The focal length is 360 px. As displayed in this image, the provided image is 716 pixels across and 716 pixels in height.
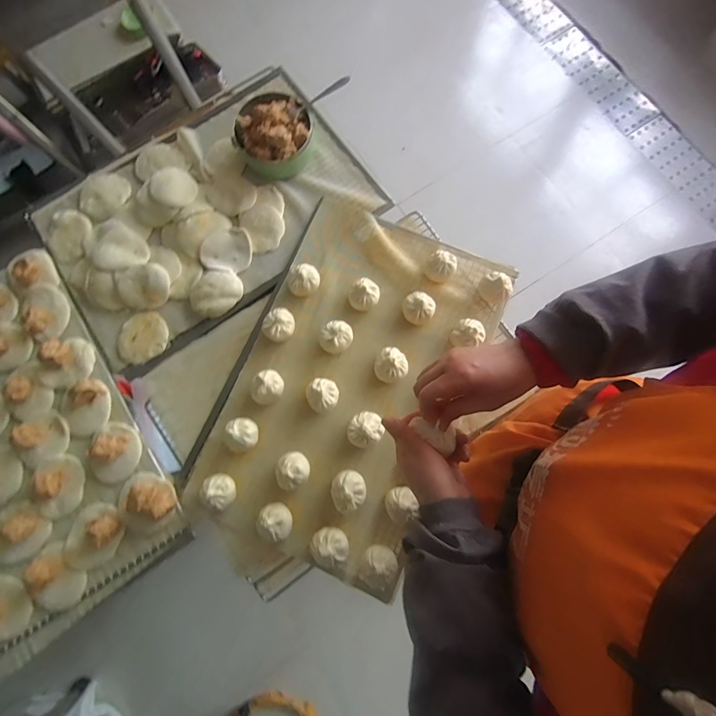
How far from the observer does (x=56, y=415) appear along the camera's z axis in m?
0.623

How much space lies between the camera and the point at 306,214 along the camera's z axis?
0.695 meters

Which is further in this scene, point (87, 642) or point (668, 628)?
point (87, 642)

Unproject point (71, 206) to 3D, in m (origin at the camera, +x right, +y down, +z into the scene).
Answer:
(-0.566, -0.298, 0.712)

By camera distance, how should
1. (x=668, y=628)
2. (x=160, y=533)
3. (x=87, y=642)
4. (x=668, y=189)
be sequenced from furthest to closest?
1. (x=668, y=189)
2. (x=87, y=642)
3. (x=160, y=533)
4. (x=668, y=628)

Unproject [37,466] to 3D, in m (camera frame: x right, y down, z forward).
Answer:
(-0.525, 0.177, 0.592)

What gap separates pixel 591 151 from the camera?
5.217ft

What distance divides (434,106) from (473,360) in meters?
1.778

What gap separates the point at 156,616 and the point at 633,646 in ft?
6.212

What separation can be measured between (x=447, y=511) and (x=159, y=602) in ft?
5.714

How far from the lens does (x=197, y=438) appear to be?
24.45 inches

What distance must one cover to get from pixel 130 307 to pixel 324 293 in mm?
357

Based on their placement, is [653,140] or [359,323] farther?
[653,140]

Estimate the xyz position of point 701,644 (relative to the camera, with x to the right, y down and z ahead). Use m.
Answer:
(0.140, 0.117, 0.147)

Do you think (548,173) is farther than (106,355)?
Yes

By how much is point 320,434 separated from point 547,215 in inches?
64.00

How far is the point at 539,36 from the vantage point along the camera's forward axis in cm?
172.7

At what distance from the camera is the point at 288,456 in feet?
1.884

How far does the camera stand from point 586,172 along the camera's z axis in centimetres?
160.2

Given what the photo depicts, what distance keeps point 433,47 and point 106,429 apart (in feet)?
7.026

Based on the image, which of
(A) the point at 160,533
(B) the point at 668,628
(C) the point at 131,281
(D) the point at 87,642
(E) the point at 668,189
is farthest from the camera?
(E) the point at 668,189

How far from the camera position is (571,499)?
10.05 inches

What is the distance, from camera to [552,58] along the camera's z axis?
169.0 cm
